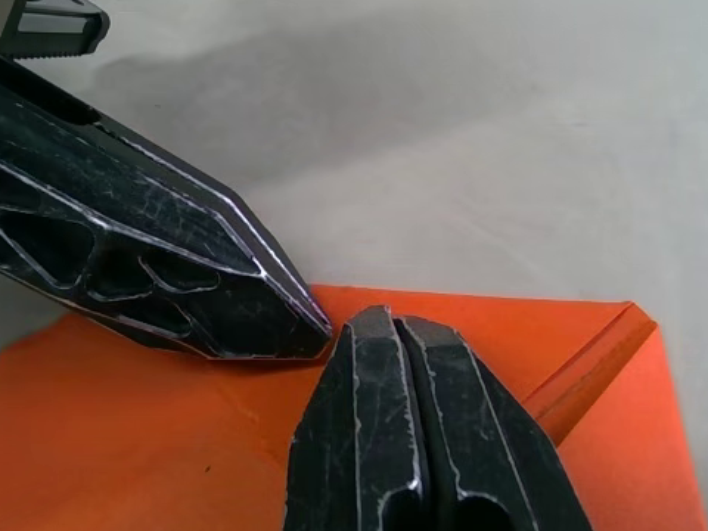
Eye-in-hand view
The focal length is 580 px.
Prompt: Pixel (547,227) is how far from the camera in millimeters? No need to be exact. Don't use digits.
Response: One hundred twenty-three millimetres

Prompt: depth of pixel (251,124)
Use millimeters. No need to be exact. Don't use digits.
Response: One hundred forty-two millimetres

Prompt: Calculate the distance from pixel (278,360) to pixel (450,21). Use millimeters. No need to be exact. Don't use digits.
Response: One hundred seven millimetres

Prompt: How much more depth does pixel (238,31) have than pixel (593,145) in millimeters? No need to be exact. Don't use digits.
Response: Twenty-two millimetres

